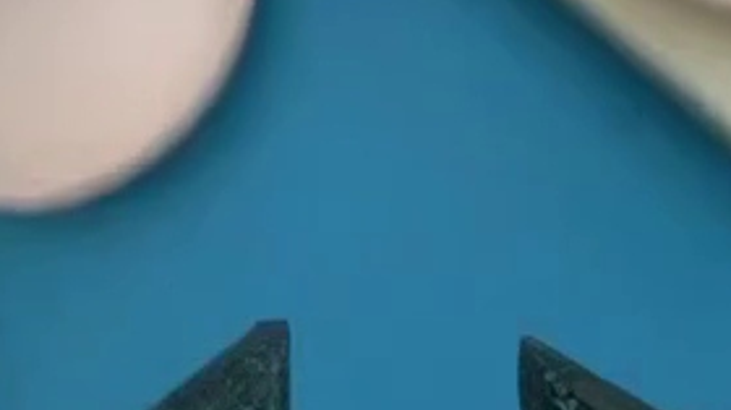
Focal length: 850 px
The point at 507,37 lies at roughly 34.1 centimetres from the camera.
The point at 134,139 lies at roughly 34.8 centimetres from the camera.
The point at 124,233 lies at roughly 34.9 centimetres from the camera.
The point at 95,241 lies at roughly 35.0 centimetres from the camera.
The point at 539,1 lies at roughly 34.2 centimetres from the camera.
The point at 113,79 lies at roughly 36.0 centimetres from the camera.
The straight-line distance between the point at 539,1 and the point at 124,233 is 19.4 centimetres.
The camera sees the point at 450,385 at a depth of 31.3 centimetres.
